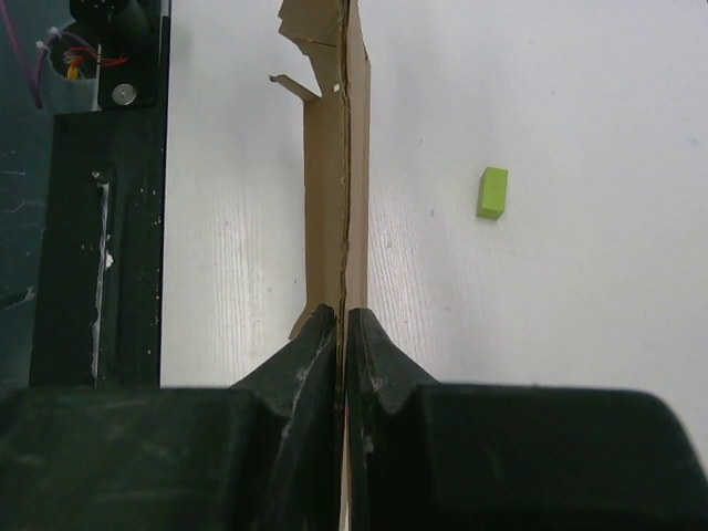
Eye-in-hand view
| camera depth of the point at x=254, y=311 | 461 mm |
| the point at x=136, y=297 z-depth | 466 mm |
| camera-to-point at x=398, y=52 distance | 543 mm |
| the point at x=31, y=42 distance from the point at x=254, y=311 | 465 mm |
| the point at x=634, y=374 depth from viewpoint | 438 mm |
| the point at x=31, y=42 z distance from camera | 553 mm |
| the point at x=105, y=367 depth from viewpoint | 446 mm |
